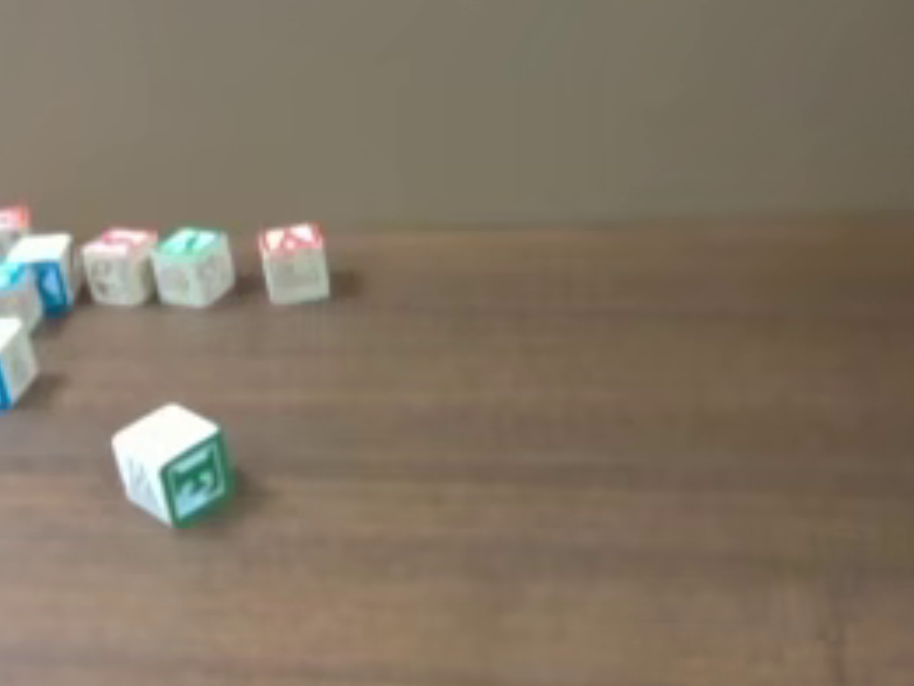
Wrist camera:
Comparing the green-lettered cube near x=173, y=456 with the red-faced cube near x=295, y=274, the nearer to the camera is the green-lettered cube.
